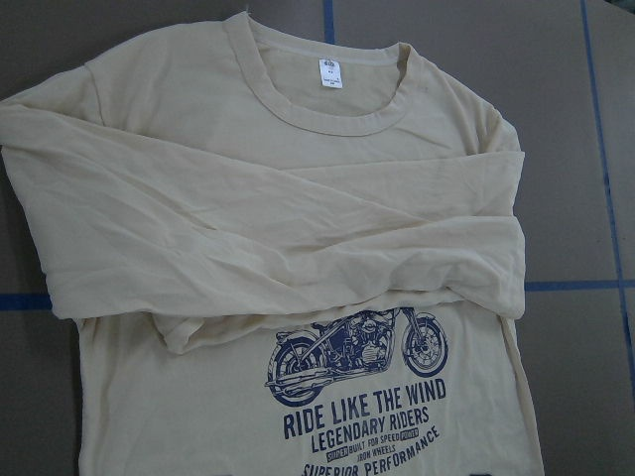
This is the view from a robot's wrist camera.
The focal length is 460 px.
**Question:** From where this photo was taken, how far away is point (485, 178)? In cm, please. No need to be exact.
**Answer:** I'd say 46 centimetres.

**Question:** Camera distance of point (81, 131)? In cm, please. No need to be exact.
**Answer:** Maybe 30 centimetres.

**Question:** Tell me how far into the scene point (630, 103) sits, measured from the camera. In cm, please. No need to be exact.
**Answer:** The camera is 64 centimetres from point (630, 103).

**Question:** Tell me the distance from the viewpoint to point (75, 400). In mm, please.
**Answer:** It's about 279 millimetres away.

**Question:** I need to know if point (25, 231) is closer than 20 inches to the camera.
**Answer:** Yep.

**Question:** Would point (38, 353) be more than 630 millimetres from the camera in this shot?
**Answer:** Nope.

